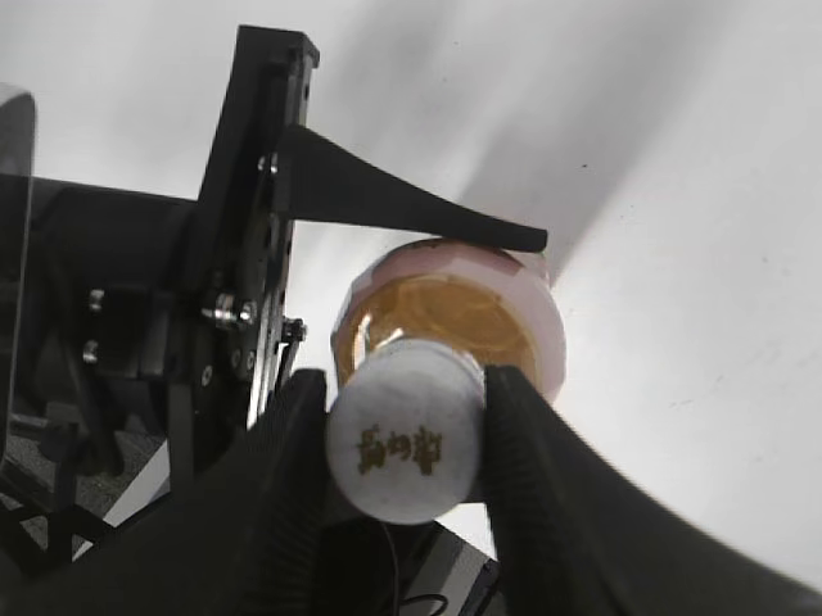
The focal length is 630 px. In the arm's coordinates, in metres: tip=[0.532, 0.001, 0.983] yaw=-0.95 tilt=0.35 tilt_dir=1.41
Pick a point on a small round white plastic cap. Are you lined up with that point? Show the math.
Small round white plastic cap: pixel (403, 447)
Spot straight below the gripper: (407, 416)
Offset right in the picture: about 0.002 m
Offset up in the picture: about -0.001 m
Picture right, in the arm's axes = (cos(yaw), sin(yaw)) = (cos(-0.95), sin(-0.95)) = (0.582, -0.813)
Picture up, in the arm's axes = (-sin(yaw), cos(yaw)) = (0.813, 0.582)
Move = offset right * picture right + offset up * picture up = 0.002 * (0.582, -0.813) + (-0.001) * (0.813, 0.582) = (0.000, -0.002) m
New position = tip + move = (0.532, 0.001) + (0.000, -0.002) = (0.532, -0.001) m
Length of the move = sqrt(0.000^2 + (-0.002)^2) = 0.002 m
Lined up (within 0.02 m)? 0.002 < 0.02, so yes
